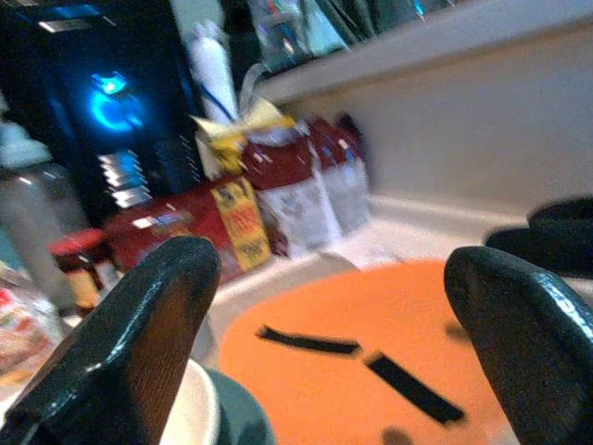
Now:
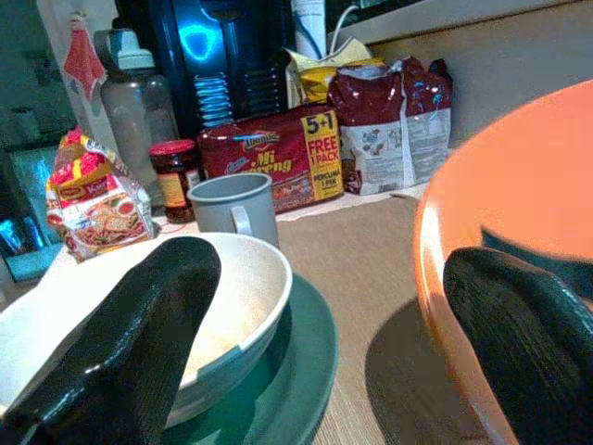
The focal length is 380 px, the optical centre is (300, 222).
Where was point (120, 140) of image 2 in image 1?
[17, 241]
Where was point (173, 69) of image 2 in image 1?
[72, 156]
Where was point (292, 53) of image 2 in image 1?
[199, 121]
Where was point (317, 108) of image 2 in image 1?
[229, 180]
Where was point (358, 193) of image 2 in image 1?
[285, 255]
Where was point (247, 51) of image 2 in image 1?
[154, 124]
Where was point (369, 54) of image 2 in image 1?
[279, 112]
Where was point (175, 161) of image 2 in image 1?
[82, 257]
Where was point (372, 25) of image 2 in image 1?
[278, 87]
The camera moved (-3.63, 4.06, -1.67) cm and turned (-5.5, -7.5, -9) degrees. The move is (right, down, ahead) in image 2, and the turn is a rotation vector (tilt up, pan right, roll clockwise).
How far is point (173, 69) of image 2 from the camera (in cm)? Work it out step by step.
In image 1: (72, 156)
Lens distortion: small
Without the rotation = (72, 156) rotated by (5.5, 7.5, 9) degrees = (145, 93)
Parallax in x = 145 - 173 = -28 px
Pixels from centre = 145 - 300 = -155 px
Depth = (focal length * move right - pixels from centre * move ahead) / parallax = (380 * (-3.63) - (-155) * (-1.67)) / (-28) = (-1379.4 - 258.85) / (-28) = -1638.25 / (-28) = 58.5 cm
